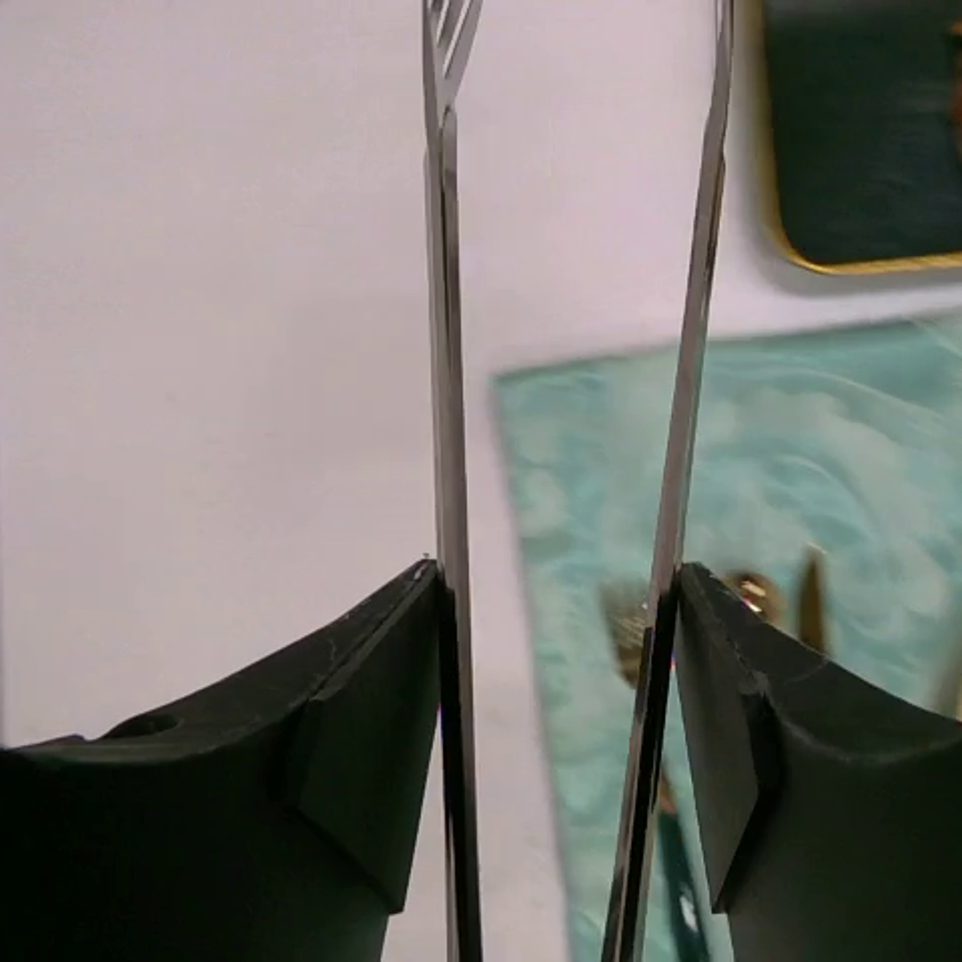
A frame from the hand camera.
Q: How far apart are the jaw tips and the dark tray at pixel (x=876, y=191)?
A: 30.4 centimeters
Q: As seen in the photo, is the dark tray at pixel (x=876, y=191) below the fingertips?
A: no
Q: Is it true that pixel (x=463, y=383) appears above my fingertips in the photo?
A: yes
